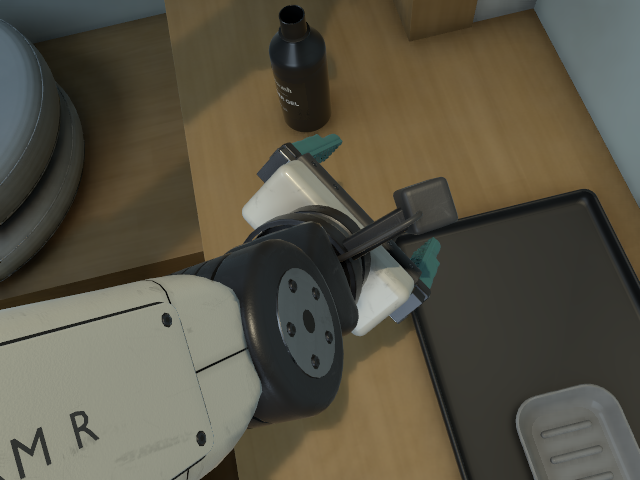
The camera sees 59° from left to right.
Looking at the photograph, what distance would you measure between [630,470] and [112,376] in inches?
18.54

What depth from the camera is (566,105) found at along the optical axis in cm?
62.9

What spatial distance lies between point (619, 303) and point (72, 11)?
47.18 inches

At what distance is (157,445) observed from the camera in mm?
146

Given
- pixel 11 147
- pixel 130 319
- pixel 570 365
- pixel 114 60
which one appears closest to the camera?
pixel 130 319

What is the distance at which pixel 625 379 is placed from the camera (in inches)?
19.83

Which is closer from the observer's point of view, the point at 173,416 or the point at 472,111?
the point at 173,416

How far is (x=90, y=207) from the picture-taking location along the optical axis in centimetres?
108.7

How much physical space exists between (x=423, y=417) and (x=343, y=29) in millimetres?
462

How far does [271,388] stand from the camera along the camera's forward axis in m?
0.199

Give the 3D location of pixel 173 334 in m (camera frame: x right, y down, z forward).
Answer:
(-0.042, 0.027, 0.163)

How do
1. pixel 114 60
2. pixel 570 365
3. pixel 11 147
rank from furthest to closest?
pixel 114 60
pixel 11 147
pixel 570 365

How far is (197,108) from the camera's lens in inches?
26.26

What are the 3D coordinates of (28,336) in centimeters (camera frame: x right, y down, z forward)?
(-6.4, 2.1, 12.5)

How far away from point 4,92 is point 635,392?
1029 mm

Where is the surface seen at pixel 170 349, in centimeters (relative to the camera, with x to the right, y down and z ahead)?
(-4.2, 3.1, 16.0)

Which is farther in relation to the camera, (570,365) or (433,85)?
(433,85)

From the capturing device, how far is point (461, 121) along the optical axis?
2.072ft

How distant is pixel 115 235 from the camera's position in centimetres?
105.8

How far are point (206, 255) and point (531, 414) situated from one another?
0.342 metres

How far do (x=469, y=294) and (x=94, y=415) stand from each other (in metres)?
0.458

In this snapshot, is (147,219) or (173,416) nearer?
(173,416)

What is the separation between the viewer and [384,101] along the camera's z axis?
0.650m
